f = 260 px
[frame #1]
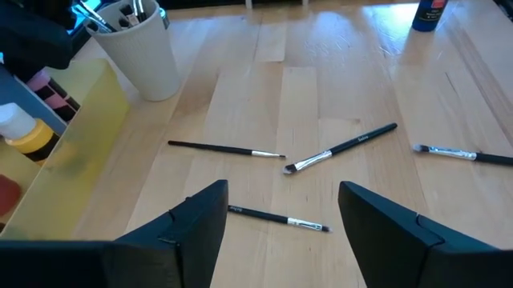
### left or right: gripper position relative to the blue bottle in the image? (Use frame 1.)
left

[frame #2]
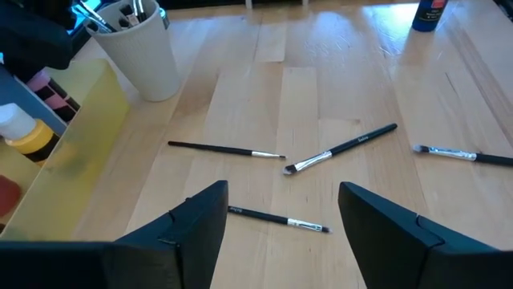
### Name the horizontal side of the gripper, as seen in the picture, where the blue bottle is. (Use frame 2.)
right

